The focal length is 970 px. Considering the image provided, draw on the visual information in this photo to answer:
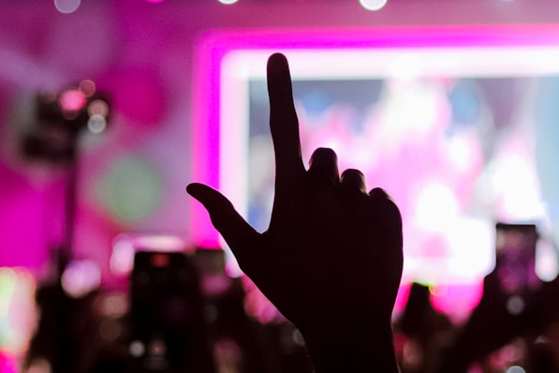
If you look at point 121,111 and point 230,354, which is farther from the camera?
point 121,111

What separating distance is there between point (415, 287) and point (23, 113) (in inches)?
213

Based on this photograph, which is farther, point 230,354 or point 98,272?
point 98,272

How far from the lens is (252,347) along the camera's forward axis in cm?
222

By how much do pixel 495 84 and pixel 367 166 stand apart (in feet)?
3.19

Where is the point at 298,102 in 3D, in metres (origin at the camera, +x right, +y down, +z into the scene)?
(0.12, -0.55, 6.31)

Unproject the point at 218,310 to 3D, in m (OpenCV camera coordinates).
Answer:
(-0.14, 0.28, 2.21)

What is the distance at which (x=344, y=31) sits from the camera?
6426 millimetres

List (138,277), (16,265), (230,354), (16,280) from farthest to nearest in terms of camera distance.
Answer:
(16,265), (16,280), (230,354), (138,277)

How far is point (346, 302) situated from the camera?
808 millimetres

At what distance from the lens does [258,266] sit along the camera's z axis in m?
0.83

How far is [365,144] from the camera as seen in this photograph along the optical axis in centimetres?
610

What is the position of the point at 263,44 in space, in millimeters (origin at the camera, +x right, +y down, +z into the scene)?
(-105, -947, 6472)

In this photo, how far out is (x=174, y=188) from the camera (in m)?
6.61

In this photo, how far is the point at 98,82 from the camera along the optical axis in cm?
681

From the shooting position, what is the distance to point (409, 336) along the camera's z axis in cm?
218

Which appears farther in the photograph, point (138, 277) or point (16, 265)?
point (16, 265)

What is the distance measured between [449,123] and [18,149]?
3.11 metres

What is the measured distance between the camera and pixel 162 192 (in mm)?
6642

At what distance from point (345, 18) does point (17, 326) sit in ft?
11.6

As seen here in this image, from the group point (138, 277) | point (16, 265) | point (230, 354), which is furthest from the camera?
point (16, 265)

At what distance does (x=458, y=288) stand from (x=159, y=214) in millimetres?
2083

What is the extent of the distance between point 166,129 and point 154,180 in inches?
13.9
